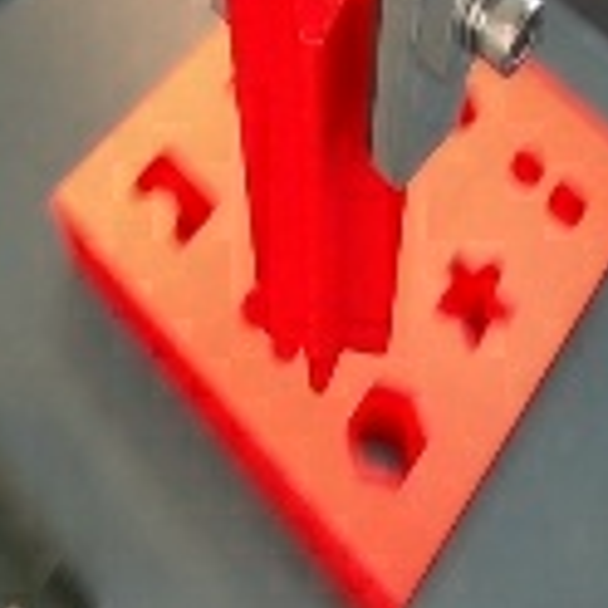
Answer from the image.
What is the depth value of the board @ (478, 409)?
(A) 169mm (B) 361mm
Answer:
B
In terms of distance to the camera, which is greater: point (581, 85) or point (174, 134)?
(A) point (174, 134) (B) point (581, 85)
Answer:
B
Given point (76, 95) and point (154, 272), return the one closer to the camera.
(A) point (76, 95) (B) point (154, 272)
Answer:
B
